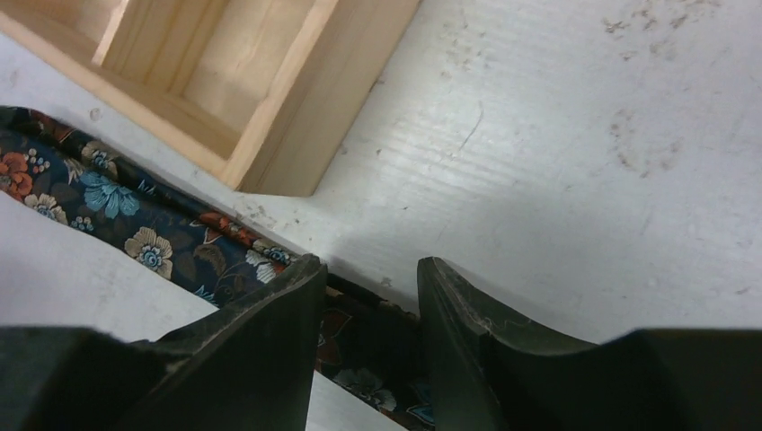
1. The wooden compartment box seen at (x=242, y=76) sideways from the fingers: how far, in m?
Roughly 0.056 metres to the left for the wooden compartment box seen at (x=242, y=76).
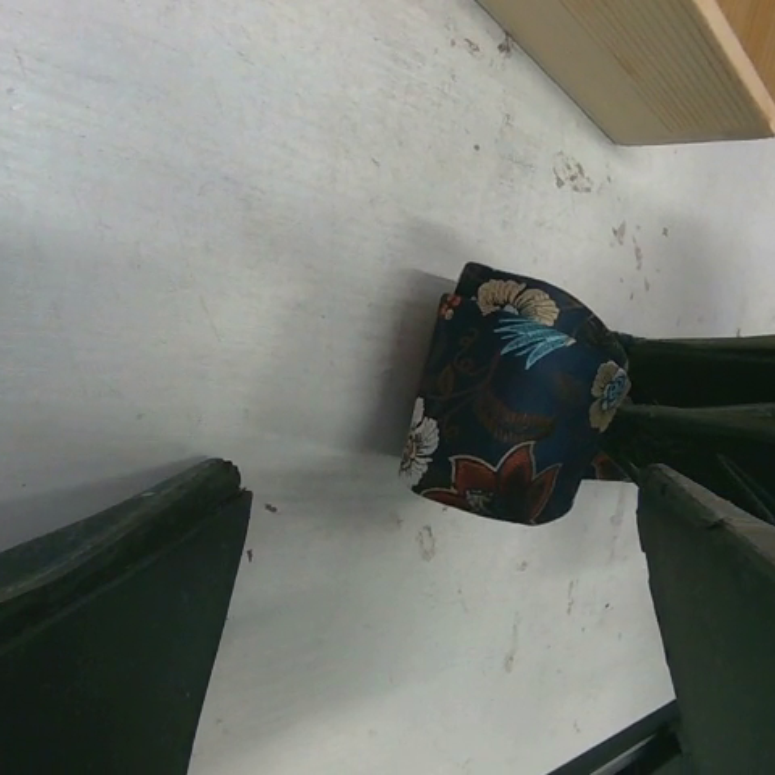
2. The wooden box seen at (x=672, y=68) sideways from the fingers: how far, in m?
Roughly 0.060 metres to the right for the wooden box seen at (x=672, y=68).
